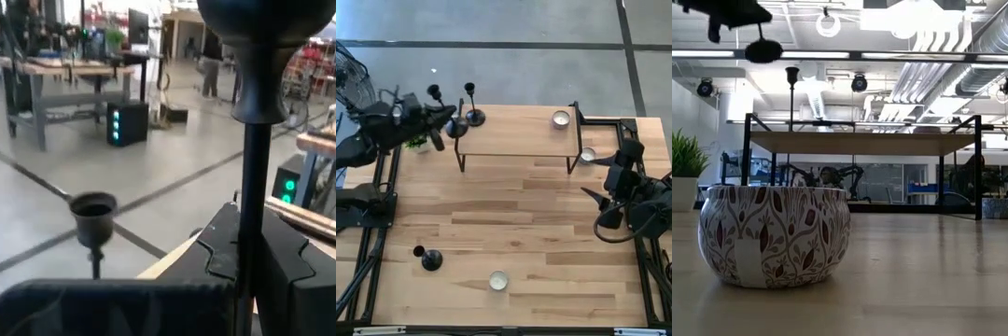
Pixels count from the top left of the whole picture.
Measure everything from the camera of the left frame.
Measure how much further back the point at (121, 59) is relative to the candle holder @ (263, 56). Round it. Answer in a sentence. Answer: The point at (121, 59) is farther by 3.8 m.
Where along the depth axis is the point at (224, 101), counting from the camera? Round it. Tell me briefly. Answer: Approximately 6.1 m.
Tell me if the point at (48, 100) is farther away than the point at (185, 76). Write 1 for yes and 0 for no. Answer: 0
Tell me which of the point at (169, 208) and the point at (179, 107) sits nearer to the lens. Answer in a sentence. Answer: That's the point at (169, 208).
